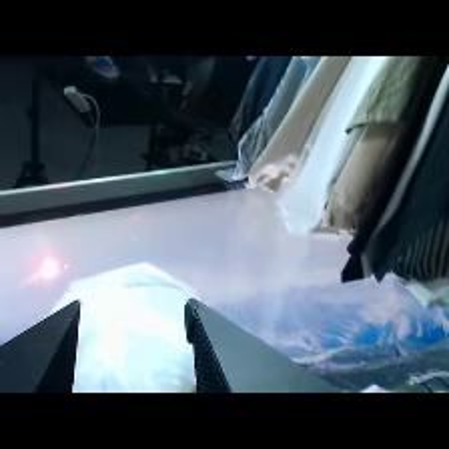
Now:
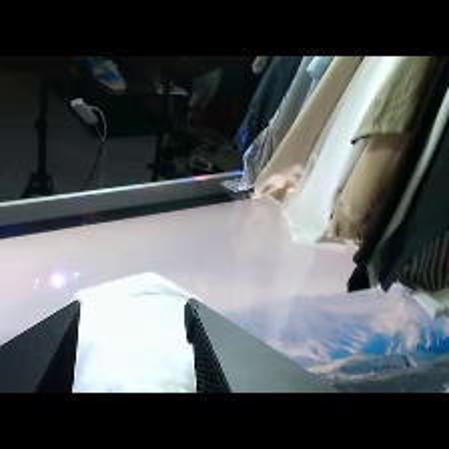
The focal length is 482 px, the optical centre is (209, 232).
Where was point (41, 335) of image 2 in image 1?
on the gripper
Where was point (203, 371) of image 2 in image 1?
on the gripper
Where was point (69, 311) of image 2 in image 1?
on the gripper
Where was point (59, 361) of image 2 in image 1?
on the gripper
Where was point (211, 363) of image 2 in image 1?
on the gripper
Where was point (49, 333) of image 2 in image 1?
on the gripper
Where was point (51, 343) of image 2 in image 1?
on the gripper
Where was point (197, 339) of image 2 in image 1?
on the gripper
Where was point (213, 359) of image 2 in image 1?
on the gripper
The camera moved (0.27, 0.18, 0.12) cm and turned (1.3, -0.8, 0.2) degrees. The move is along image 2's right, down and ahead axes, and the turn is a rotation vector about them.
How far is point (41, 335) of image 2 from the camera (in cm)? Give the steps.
Same point in image 1: it moves with the camera, so can't triangulate
Estimated depth: about 12.7 cm
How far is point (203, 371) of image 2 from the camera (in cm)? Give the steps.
Same point in image 1: it moves with the camera, so can't triangulate
Estimated depth: about 14.0 cm
